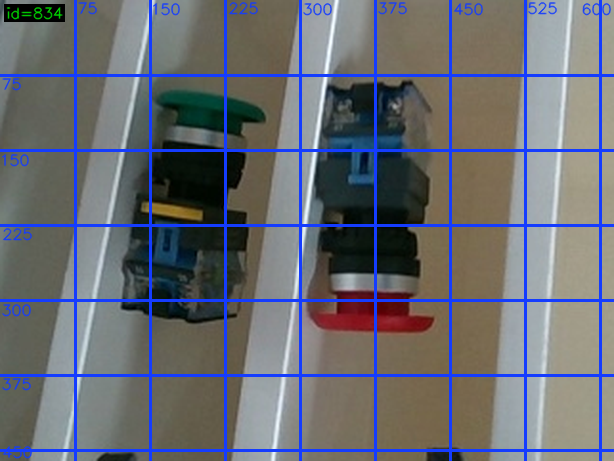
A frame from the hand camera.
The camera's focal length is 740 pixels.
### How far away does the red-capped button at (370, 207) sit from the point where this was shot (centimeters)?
22.2 cm

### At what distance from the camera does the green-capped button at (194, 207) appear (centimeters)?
24.5 cm

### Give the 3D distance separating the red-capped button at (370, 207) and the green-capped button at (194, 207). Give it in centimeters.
6.1 cm

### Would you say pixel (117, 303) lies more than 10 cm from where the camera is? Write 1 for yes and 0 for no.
1

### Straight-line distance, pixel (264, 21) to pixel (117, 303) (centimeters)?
12.6 cm

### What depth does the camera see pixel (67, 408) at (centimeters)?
22.7 cm

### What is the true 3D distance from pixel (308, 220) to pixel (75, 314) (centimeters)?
7.9 cm

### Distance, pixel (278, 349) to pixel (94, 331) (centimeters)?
6.6 cm

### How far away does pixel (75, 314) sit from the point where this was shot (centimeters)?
23.2 cm

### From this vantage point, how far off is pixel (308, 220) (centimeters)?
21.5 cm

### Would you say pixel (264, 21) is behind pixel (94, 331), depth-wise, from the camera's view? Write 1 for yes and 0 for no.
1

